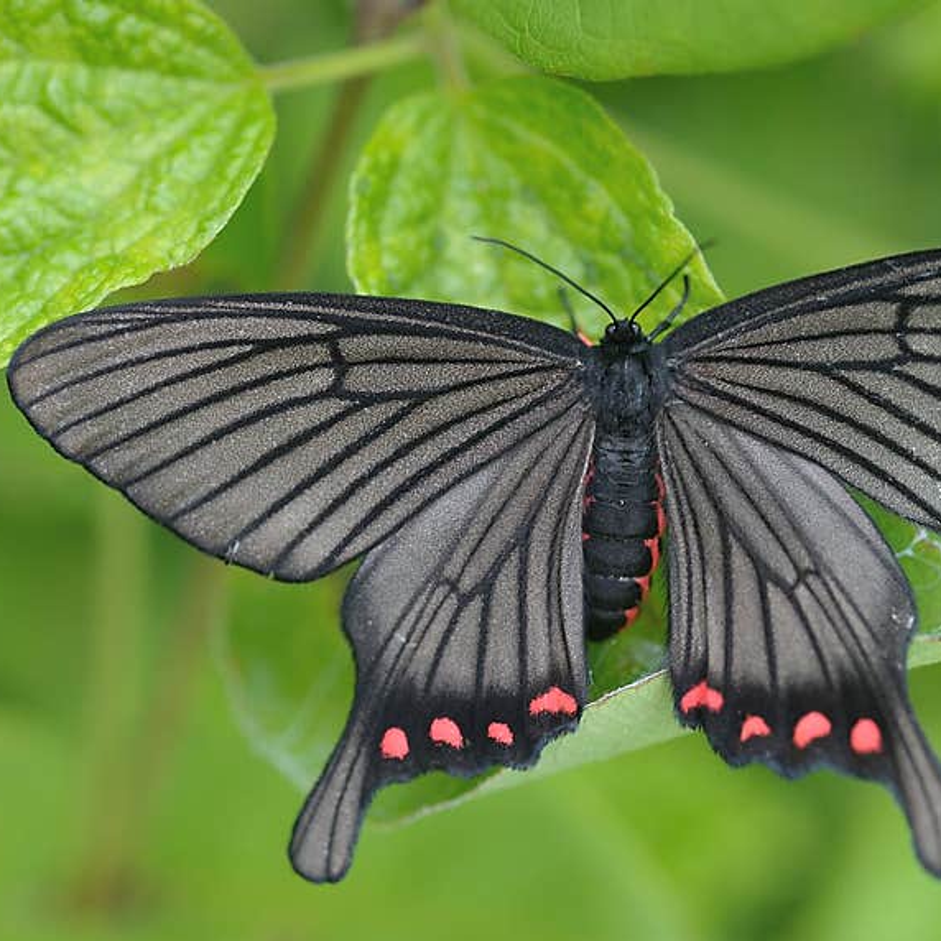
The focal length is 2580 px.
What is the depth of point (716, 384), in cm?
20.4
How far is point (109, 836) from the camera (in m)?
0.260
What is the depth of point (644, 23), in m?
0.184
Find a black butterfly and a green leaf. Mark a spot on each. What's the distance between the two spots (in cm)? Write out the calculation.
Black butterfly: pixel (617, 463), depth ~ 20.3 cm
Green leaf: pixel (515, 199), depth ~ 20.1 cm
Gap across the image ~ 2.2 cm
Depth gap = 20.3 - 20.1 = 0.2 cm
Straight-line distance = sqrt(gap across the image**2 + depth gap**2) = sqrt(2.2**2 + 0.2**2) = 2.2 cm
